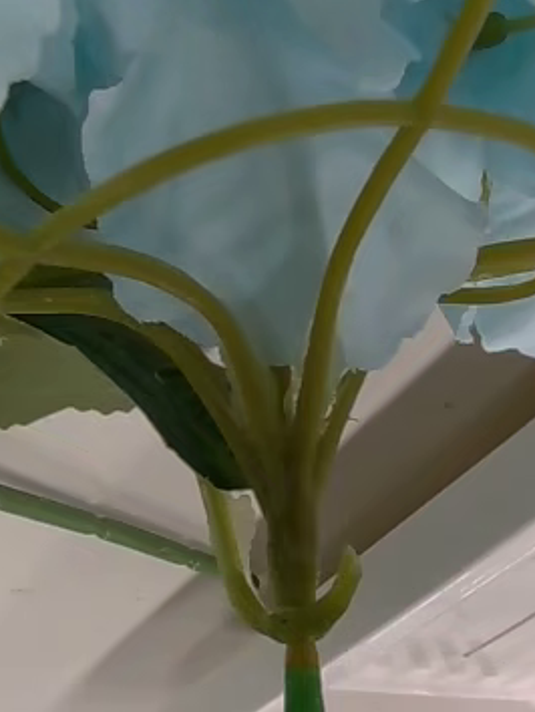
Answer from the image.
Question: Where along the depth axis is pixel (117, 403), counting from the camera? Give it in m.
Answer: 0.159 m or so.

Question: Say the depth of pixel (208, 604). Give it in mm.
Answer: I'd estimate 234 mm.

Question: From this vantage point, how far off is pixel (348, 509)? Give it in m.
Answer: Approximately 0.210 m.

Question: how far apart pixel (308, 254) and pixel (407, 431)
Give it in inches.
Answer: About 4.9 in apart.

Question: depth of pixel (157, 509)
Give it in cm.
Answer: Pixel (157, 509) sits about 19.2 cm away.

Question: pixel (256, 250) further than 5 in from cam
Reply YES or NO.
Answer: NO

